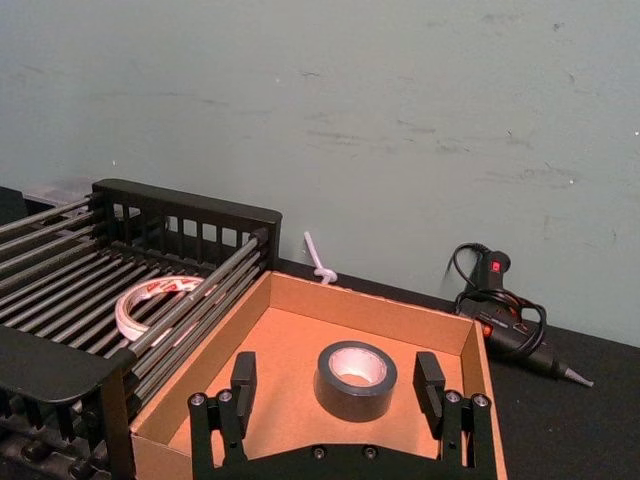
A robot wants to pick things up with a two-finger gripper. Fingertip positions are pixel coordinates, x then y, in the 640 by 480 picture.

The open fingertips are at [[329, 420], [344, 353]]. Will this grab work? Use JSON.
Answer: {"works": true}

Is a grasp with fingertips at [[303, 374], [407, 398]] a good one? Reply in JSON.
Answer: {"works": true}

